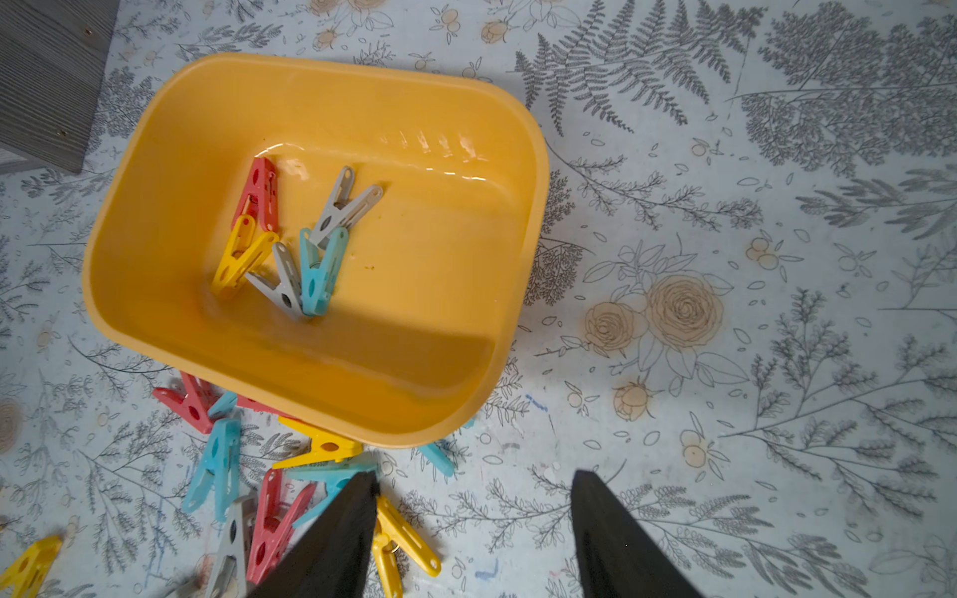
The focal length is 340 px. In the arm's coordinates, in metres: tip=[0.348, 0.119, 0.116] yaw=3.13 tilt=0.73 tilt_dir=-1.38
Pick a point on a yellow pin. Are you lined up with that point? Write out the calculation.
Yellow pin: at (334, 447)
Spot straight below the gripper: (506, 440)
Gap right in the picture ≈ -0.104 m
Gap up in the picture ≈ -0.006 m
Picture right, in the arm's axes = (cos(yaw), sin(yaw)) = (cos(3.13), sin(3.13)) = (-1.000, 0.012)
Picture up, in the arm's axes = (-sin(yaw), cos(yaw)) = (-0.012, -1.000)
Move = gap right * picture right + gap up * picture up = -0.104 * (-1.000, 0.012) + (-0.006) * (-0.012, -1.000) = (0.104, 0.005) m
Target = tip + move = (0.348, 0.119) + (0.104, 0.005) = (0.452, 0.124) m
Distance to move = sqrt(0.104^2 + 0.005^2) = 0.104 m
Lined up (within 0.02 m)? 0.104 >= 0.02, so no
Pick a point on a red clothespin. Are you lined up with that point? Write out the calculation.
Red clothespin: at (257, 202)
Spot straight below the gripper: (506, 440)
Gap right in the picture ≈ -0.180 m
Gap up in the picture ≈ 0.150 m
Picture right, in the arm's axes = (cos(yaw), sin(yaw)) = (cos(3.13), sin(3.13)) = (-1.000, 0.012)
Picture up, in the arm's axes = (-sin(yaw), cos(yaw)) = (-0.012, -1.000)
Move = gap right * picture right + gap up * picture up = -0.180 * (-1.000, 0.012) + 0.150 * (-0.012, -1.000) = (0.178, -0.152) m
Target = tip + move = (0.348, 0.119) + (0.178, -0.152) = (0.526, -0.033) m
Distance to move = sqrt(0.178^2 + (-0.152)^2) = 0.234 m
Lined up (within 0.02 m)? 0.234 >= 0.02, so no
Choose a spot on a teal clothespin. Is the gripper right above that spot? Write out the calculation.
Teal clothespin: at (217, 470)
Spot straight below the gripper: (506, 440)
Gap right in the picture ≈ -0.182 m
Gap up in the picture ≈ -0.021 m
Picture right, in the arm's axes = (cos(yaw), sin(yaw)) = (cos(3.13), sin(3.13)) = (-1.000, 0.012)
Picture up, in the arm's axes = (-sin(yaw), cos(yaw)) = (-0.012, -1.000)
Move = gap right * picture right + gap up * picture up = -0.182 * (-1.000, 0.012) + (-0.021) * (-0.012, -1.000) = (0.182, 0.019) m
Target = tip + move = (0.348, 0.119) + (0.182, 0.019) = (0.530, 0.138) m
Distance to move = sqrt(0.182^2 + 0.019^2) = 0.183 m
Lined up (within 0.02 m)? 0.183 >= 0.02, so no
